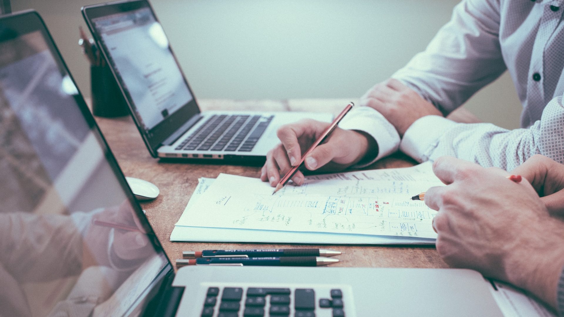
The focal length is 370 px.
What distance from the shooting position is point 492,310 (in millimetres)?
349

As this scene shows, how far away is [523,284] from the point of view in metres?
0.37

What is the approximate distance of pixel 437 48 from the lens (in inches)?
39.7

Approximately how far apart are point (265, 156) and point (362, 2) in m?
1.48

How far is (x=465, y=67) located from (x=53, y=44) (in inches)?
37.6

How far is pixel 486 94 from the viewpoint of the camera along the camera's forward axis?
6.66 feet

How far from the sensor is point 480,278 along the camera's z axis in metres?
0.39

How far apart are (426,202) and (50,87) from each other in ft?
1.45

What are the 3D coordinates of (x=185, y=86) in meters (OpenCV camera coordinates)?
(-0.26, -0.20, 1.00)

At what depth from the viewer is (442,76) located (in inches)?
38.7

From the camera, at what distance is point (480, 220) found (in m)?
0.42

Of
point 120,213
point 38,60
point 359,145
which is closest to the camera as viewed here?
point 38,60

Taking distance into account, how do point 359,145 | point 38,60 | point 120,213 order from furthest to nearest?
point 359,145, point 120,213, point 38,60

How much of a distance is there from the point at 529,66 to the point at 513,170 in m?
0.53

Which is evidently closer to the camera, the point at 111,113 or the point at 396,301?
the point at 396,301

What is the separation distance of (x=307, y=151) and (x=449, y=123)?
0.33 meters

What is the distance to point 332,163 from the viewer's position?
27.3 inches

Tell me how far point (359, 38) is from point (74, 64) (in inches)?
62.0

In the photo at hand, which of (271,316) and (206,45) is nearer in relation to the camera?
(271,316)

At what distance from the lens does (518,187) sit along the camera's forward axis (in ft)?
1.39

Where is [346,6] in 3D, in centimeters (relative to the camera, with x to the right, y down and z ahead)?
(33, -78, 190)

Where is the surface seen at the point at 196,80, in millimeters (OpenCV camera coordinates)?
(-484, -442, 2098)

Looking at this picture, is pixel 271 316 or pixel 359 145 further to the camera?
pixel 359 145
